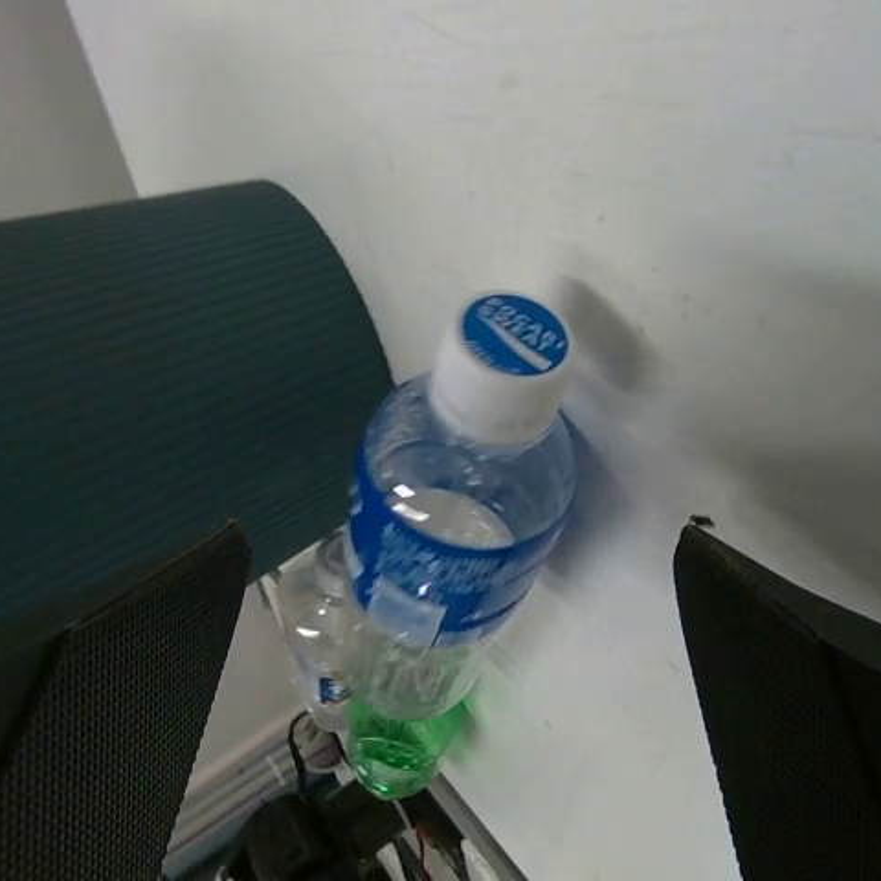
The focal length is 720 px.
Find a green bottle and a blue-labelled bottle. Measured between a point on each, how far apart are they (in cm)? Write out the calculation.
Green bottle: pixel (393, 753), depth ~ 38.8 cm
Blue-labelled bottle: pixel (463, 487), depth ~ 18.1 cm
Offset across the image ~ 16.1 cm
Depth offset = 38.8 - 18.1 = 20.7 cm
Straight-line distance = sqrt(offset across the image**2 + depth offset**2) = sqrt(16.1**2 + 20.7**2) = 26.2 cm
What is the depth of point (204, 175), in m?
0.384
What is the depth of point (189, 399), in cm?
25.3
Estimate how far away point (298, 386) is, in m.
0.277
